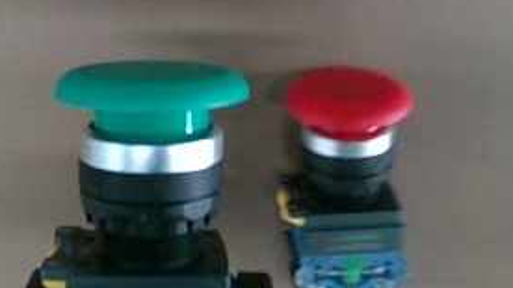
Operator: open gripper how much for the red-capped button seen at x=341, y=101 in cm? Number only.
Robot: 3.9
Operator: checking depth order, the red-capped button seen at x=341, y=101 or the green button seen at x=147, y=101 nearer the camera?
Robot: green button
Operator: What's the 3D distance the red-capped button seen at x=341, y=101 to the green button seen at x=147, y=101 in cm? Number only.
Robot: 10.2
